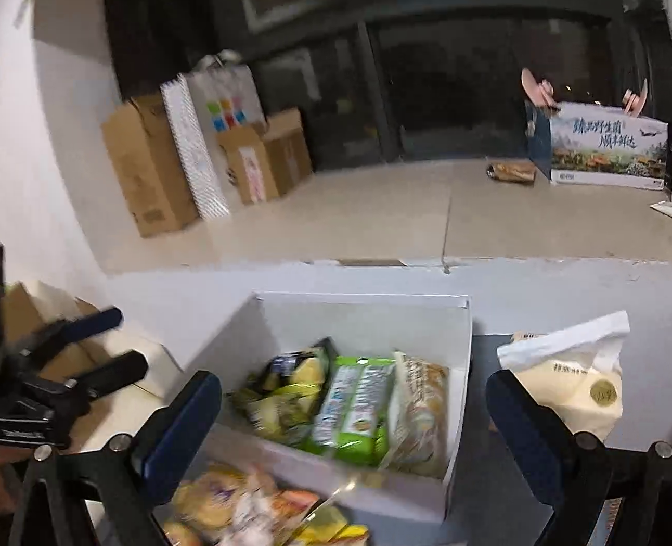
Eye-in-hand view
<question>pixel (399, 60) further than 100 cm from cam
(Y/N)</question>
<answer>N</answer>
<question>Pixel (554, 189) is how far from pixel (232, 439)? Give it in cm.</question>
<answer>64.0</answer>
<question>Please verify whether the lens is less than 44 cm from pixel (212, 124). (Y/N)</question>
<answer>N</answer>
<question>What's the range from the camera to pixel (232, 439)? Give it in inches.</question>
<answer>9.4</answer>
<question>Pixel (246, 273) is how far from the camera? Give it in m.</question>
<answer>0.510</answer>
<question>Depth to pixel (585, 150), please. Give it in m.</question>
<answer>0.450</answer>
